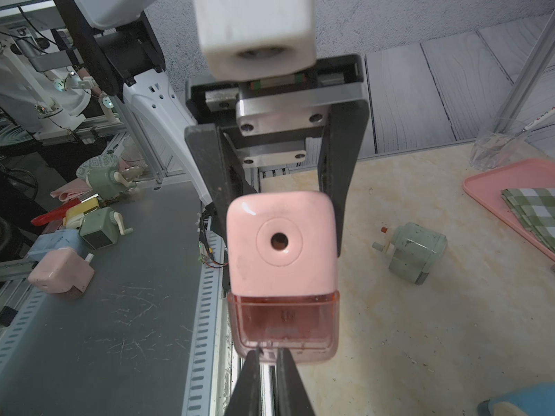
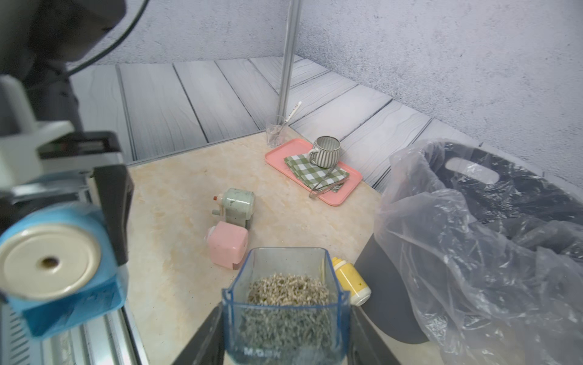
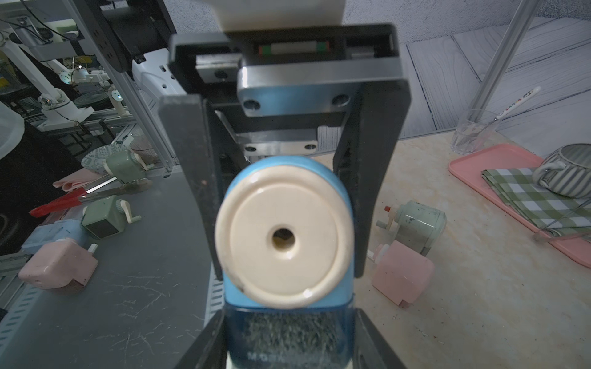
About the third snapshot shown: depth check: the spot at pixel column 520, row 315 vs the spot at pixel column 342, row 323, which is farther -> The spot at pixel column 520, row 315
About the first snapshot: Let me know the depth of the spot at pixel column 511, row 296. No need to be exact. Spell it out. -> Thirty-seven centimetres
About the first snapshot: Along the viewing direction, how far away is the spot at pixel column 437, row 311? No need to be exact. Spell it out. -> Thirty-seven centimetres
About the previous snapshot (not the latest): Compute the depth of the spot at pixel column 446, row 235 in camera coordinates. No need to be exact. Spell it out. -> Twenty centimetres
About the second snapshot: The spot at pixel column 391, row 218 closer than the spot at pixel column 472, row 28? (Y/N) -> Y
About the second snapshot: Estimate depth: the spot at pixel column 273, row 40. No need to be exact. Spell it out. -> Seventy-one centimetres
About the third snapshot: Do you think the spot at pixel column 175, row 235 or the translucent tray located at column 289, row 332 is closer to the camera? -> The translucent tray located at column 289, row 332
